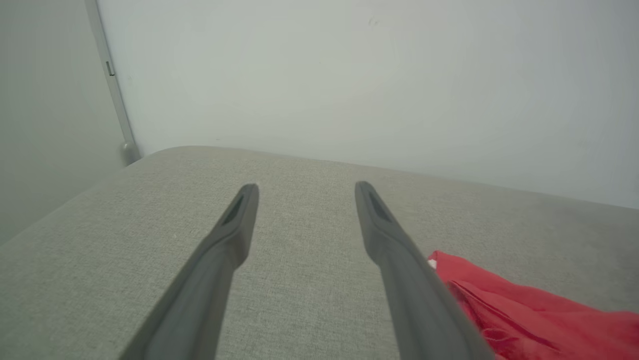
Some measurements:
Find the garment. Give the pixel, then the depth in m. column 523, row 310, 0.20 m
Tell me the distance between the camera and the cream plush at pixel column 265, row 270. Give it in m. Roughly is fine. no cream plush visible
